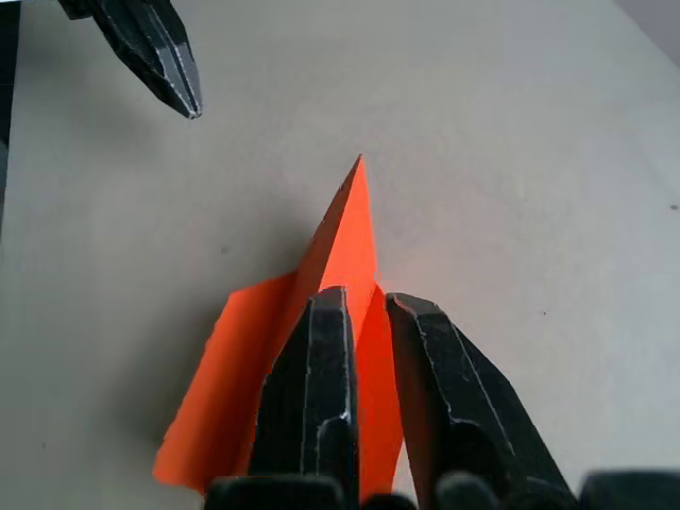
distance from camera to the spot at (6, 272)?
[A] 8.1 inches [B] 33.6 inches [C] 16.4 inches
[A] 8.1 inches
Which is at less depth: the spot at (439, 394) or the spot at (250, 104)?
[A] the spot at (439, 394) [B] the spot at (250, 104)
[A] the spot at (439, 394)
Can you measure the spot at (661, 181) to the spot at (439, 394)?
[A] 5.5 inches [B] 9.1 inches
[B] 9.1 inches
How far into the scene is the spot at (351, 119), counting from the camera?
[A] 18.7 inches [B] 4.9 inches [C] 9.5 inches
[C] 9.5 inches
